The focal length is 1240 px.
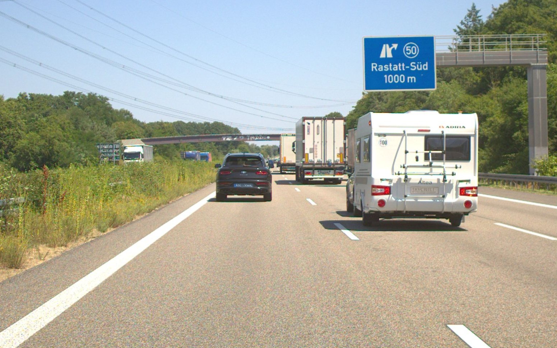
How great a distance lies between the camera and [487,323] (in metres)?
11.5

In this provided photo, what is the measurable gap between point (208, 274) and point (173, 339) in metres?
5.75

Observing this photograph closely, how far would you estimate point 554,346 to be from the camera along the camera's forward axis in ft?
32.5

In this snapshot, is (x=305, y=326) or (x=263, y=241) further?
(x=263, y=241)

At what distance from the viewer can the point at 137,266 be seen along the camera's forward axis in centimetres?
1711

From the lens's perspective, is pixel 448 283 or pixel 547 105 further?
pixel 547 105

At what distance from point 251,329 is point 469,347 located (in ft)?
6.73

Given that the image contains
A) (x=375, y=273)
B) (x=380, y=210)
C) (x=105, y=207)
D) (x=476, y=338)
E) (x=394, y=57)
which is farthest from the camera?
(x=394, y=57)

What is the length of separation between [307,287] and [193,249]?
6.19 meters

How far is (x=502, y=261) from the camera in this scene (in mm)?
18124

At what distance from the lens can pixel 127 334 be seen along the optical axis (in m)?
10.6

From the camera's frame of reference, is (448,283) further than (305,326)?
Yes

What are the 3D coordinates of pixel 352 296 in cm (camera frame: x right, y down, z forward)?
(82, 134, 1369)

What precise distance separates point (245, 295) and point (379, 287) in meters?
1.68

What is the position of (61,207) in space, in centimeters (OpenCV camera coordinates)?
(-419, 64, 2378)

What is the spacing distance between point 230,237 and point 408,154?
3984 mm

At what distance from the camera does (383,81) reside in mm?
67872

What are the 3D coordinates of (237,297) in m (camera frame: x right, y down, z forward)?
(-0.44, 1.33, 13.36)

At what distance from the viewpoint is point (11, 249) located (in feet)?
56.3

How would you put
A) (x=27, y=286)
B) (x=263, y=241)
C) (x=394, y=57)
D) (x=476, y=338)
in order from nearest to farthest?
(x=476, y=338) → (x=27, y=286) → (x=263, y=241) → (x=394, y=57)

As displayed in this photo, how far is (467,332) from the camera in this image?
10.8 m

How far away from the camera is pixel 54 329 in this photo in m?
10.9

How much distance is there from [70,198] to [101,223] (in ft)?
2.99
